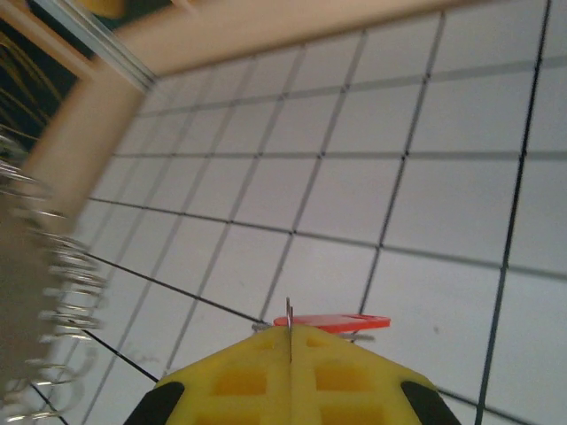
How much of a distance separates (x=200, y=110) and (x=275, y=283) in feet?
1.250

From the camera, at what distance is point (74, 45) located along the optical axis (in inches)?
27.54

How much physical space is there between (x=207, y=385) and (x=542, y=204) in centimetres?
29.9

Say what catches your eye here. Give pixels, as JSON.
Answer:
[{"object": "red key", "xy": [344, 323]}]

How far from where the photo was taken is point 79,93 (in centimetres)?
71.4

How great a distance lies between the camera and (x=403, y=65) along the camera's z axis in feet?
1.341

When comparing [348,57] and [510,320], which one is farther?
[348,57]

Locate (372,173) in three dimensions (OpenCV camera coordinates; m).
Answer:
(0.093, -0.045, 0.364)

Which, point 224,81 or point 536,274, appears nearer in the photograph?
point 536,274

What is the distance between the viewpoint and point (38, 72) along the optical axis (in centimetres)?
65.7

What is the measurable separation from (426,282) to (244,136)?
32.9cm

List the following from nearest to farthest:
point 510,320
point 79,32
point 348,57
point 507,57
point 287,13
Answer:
point 510,320 → point 507,57 → point 348,57 → point 287,13 → point 79,32

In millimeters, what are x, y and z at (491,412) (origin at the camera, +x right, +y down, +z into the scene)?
(138, 130, 229)

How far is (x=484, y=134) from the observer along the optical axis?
318mm

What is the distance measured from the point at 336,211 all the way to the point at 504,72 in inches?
8.30

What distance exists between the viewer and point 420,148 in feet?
1.138

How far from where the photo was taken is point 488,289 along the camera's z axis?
0.262 metres

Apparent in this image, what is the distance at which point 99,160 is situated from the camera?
2.484ft
